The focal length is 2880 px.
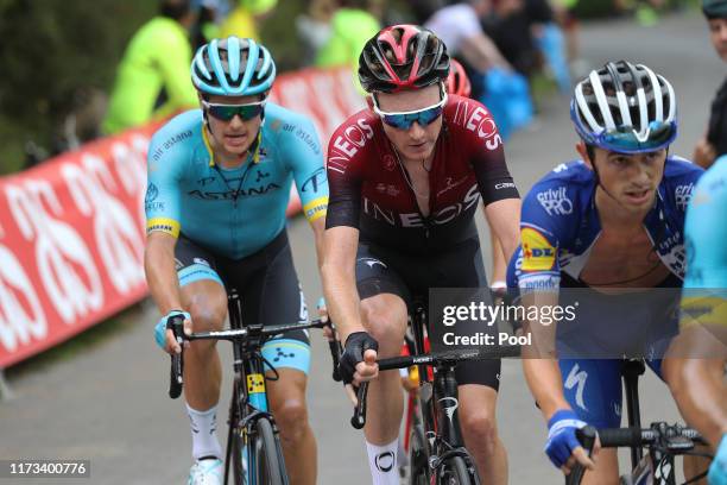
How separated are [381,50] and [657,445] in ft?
9.73

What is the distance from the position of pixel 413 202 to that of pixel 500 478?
3.92ft

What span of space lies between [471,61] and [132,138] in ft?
27.6

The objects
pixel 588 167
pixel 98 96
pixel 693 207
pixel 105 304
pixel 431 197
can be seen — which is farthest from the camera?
pixel 98 96

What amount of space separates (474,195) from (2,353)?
782 centimetres

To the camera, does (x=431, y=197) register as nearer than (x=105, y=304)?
Yes

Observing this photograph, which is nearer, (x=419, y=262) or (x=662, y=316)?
(x=662, y=316)

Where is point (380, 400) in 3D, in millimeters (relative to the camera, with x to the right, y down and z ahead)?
(71, 650, 11875)

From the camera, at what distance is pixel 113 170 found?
23.0 meters

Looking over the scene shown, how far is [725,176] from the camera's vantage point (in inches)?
320

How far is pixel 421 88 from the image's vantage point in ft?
35.3

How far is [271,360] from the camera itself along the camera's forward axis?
12.4 m

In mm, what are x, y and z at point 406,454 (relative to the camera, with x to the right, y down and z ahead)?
(211, 1032, 14000)

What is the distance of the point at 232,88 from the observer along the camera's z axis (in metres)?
12.1

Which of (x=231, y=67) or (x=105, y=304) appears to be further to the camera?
(x=105, y=304)

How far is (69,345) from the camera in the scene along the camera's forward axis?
2203 centimetres

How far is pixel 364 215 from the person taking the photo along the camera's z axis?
40.7 ft

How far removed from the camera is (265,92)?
12.3m

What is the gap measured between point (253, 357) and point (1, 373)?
8761 mm

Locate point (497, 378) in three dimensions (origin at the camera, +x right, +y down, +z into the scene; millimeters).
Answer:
(531, 541, 11437)

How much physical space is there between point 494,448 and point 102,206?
1132 cm

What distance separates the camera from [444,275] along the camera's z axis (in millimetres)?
12273

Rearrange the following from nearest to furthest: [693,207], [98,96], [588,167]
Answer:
[693,207], [588,167], [98,96]
